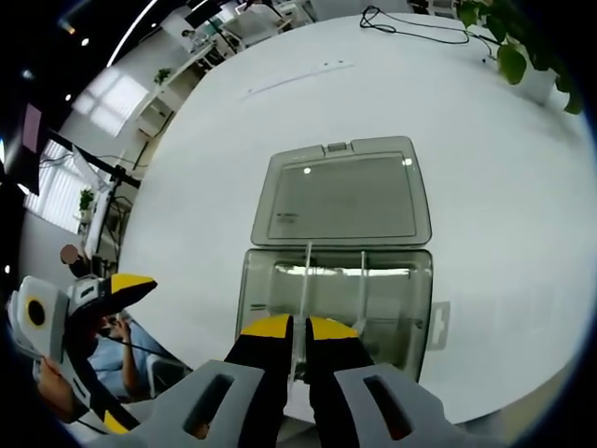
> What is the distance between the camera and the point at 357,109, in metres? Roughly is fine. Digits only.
0.24
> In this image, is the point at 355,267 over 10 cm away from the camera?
yep
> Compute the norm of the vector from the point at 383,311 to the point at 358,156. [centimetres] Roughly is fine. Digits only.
16
